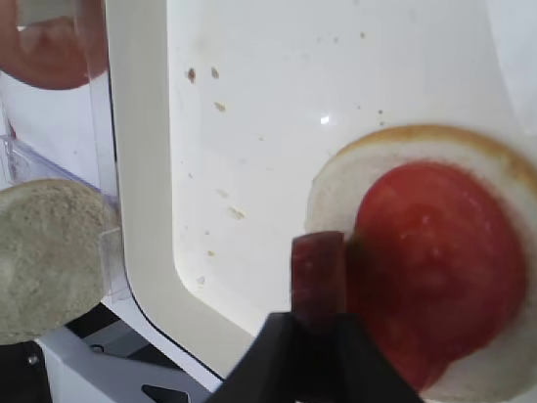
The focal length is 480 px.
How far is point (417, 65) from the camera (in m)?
0.145
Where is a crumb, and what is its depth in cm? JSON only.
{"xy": [238, 214], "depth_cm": 22.0}
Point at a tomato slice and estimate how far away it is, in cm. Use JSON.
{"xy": [435, 263], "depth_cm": 13.6}
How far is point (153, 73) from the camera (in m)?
0.216
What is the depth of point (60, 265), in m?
0.264
